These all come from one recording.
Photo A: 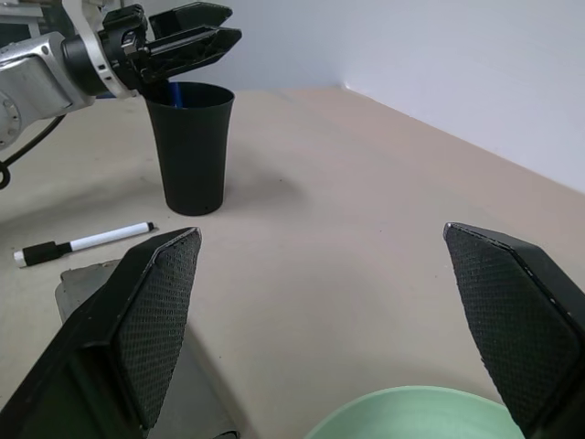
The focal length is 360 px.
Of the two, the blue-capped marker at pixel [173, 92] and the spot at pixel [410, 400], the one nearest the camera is the spot at pixel [410, 400].
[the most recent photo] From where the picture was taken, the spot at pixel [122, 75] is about 11 inches away.
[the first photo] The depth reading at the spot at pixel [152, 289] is 3 inches.
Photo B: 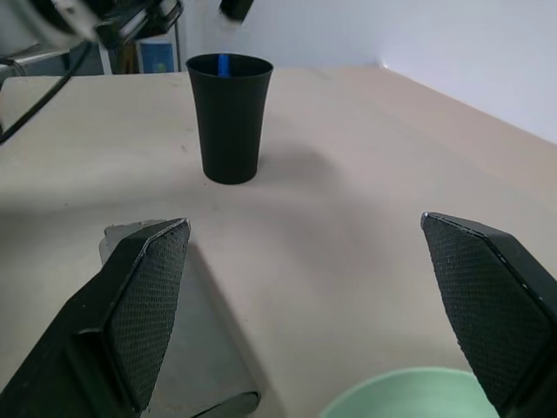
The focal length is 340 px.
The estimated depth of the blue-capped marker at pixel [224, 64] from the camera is 14 inches.
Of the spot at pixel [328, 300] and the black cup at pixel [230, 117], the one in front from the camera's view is the spot at pixel [328, 300].
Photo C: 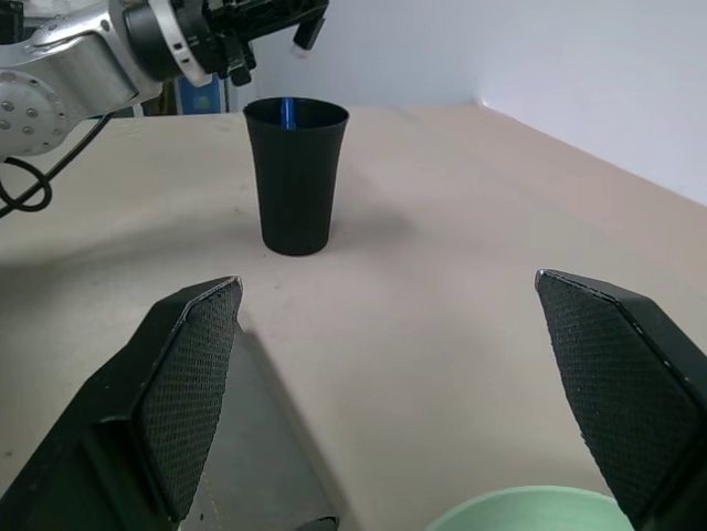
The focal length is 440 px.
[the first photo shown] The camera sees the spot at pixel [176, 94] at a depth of 13 inches.
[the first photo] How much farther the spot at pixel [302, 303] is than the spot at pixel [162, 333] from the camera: 8 inches.
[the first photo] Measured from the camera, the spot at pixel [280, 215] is 15 inches away.
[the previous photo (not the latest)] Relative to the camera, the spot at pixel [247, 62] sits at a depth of 14 inches.
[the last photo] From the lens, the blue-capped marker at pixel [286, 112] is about 14 inches away.
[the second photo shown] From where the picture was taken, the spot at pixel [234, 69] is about 14 inches away.
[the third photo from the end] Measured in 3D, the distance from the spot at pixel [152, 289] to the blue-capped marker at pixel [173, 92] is 12 inches.
